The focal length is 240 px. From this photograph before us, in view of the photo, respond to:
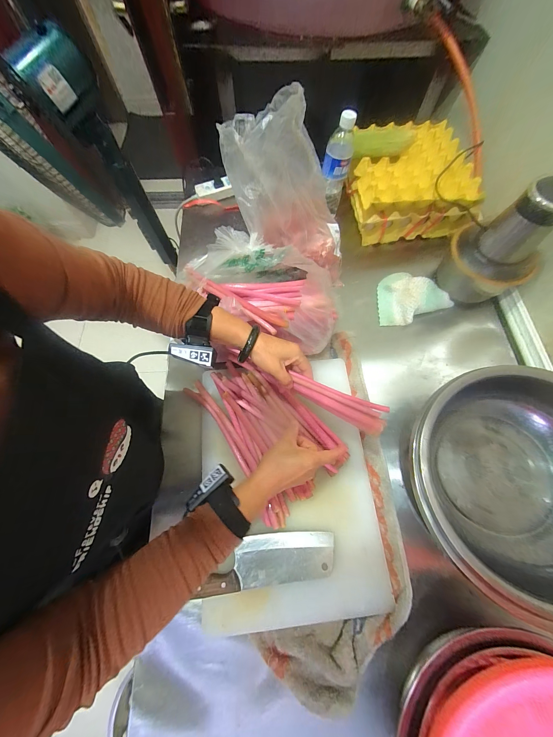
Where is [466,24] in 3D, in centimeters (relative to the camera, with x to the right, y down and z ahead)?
(46.4, -84.1, 59.2)

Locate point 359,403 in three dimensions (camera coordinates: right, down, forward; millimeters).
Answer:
(137, 58, 402)

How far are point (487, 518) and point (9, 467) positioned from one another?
651 millimetres

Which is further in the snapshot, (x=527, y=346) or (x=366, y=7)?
(x=366, y=7)

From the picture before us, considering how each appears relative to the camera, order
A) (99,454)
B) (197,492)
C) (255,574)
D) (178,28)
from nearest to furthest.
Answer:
(99,454) < (197,492) < (255,574) < (178,28)

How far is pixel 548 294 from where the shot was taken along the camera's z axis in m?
0.516

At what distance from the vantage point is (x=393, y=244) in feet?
2.240

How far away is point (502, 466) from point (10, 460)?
0.696 metres

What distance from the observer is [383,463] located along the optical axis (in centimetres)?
48.7

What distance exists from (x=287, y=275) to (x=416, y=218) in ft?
1.210

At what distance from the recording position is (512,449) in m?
0.458

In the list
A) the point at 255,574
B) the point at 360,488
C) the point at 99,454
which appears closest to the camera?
the point at 99,454

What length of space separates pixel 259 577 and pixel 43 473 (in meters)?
0.366

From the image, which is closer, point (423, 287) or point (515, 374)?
point (515, 374)

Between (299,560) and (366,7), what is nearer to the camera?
(299,560)

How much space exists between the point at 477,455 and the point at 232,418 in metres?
0.479

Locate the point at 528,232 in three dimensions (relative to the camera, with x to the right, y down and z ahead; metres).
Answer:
(0.461, -0.248, 0.443)

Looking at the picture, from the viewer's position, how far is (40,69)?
49.9 centimetres

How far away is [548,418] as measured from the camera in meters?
0.421

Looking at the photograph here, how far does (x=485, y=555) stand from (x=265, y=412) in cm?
42.1

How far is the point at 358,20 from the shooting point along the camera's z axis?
2.251 feet

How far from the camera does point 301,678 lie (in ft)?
1.234

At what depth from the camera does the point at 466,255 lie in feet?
1.717
